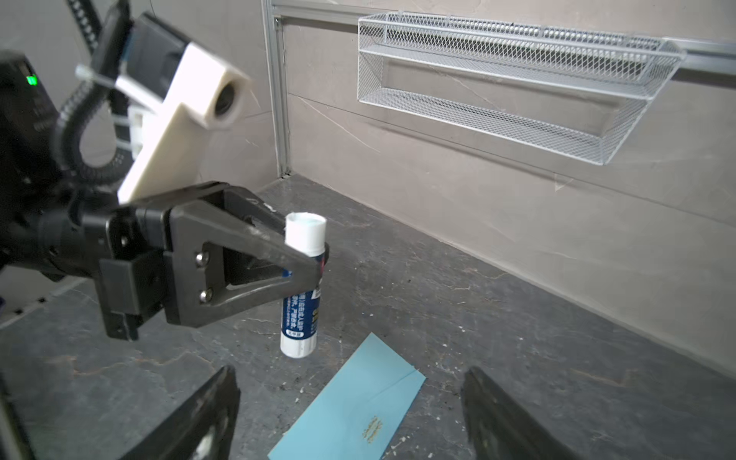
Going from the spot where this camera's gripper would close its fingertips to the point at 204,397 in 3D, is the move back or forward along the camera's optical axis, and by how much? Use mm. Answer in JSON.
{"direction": "back", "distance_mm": 18}

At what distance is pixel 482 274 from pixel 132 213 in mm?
631

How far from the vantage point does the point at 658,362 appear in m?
0.468

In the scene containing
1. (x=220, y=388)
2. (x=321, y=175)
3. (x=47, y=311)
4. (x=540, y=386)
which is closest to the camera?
(x=220, y=388)

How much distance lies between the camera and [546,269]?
1.923 feet

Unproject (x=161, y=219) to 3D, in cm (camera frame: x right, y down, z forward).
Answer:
(-9.3, -0.5, 12.6)

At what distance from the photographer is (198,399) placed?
0.075 metres

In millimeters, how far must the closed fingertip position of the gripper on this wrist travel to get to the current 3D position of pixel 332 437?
325

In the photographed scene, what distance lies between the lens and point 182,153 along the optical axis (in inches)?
5.83

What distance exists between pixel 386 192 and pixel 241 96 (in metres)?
0.611

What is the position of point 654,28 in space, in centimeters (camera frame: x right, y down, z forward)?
(42.8, -26.7, 36.6)

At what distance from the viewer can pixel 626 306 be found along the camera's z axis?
0.530 meters

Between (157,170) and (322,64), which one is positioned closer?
(157,170)

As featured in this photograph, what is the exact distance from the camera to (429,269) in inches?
23.34

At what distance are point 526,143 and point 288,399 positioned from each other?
20.31 inches

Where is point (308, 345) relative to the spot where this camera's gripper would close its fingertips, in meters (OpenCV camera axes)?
(-0.029, 0.023, 0.081)

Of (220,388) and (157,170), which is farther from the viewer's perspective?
(157,170)

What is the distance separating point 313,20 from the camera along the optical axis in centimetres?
65.2

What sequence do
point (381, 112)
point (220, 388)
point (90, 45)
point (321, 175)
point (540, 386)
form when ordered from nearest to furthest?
point (220, 388)
point (90, 45)
point (540, 386)
point (381, 112)
point (321, 175)

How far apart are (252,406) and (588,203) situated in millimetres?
670

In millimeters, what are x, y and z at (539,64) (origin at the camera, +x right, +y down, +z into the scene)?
(306, -254, 421)

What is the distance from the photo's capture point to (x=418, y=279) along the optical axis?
22.29 inches

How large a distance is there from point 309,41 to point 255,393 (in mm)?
755

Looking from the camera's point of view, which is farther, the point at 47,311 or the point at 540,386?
the point at 47,311

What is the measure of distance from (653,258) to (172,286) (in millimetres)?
736

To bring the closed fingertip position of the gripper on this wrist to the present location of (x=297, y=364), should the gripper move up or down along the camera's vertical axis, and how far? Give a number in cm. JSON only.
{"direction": "down", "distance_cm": 15.0}

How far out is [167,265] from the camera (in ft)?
0.450
